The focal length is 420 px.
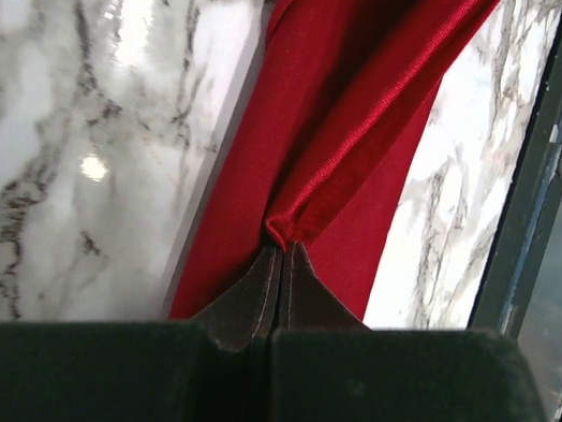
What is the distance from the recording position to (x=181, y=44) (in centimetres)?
11.4

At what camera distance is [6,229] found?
0.323ft

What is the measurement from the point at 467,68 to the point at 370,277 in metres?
0.128

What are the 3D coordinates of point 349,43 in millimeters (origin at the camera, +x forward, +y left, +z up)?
(151, -25, 61)

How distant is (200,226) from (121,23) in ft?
0.193

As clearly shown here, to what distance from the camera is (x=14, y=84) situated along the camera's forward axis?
92mm

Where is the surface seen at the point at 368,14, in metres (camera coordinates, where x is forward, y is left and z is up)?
(0.152, -0.033, 0.073)

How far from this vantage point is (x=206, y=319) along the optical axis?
8.1 cm

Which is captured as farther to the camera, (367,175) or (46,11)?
(367,175)

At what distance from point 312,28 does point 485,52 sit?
14.7 cm

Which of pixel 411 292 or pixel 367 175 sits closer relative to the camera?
pixel 367 175

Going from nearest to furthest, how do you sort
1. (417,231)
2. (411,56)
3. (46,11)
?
(46,11) → (411,56) → (417,231)

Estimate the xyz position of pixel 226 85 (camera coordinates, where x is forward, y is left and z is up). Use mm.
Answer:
(126, 16, 38)

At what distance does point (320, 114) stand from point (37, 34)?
3.45 inches

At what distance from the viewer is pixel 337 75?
0.150 m

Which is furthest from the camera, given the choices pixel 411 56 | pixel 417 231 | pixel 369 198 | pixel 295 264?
pixel 417 231

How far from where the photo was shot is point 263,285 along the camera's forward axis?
101mm

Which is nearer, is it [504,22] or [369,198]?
[369,198]

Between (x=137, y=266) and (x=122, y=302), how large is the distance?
0.011 m

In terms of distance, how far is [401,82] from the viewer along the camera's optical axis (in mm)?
140

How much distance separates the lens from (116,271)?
0.118m

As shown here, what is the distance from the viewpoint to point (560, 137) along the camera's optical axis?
35.8 centimetres

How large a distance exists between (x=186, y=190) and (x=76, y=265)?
3.5cm
